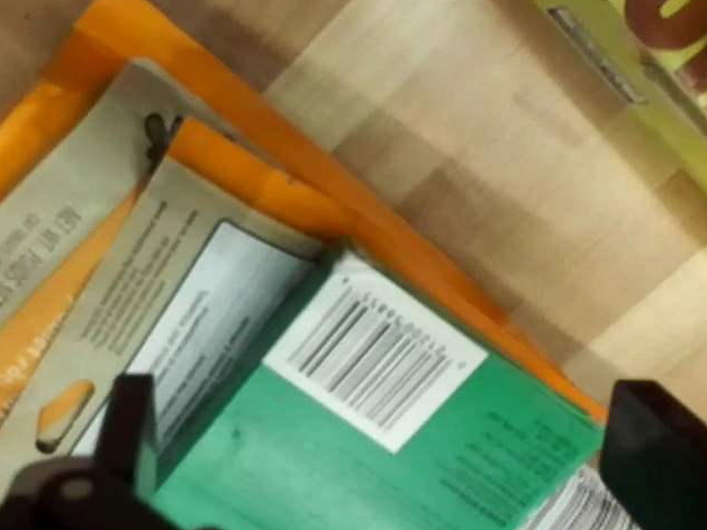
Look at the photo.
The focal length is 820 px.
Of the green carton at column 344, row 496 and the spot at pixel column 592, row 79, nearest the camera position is the green carton at column 344, row 496.
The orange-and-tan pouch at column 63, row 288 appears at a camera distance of 201 mm.
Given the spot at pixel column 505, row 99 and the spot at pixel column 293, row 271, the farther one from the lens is the spot at pixel column 505, row 99.
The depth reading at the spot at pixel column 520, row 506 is 225 mm.
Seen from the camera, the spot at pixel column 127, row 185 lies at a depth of 201 mm.
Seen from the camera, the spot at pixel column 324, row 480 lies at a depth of 217 mm.
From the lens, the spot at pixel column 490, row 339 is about 220 mm away.
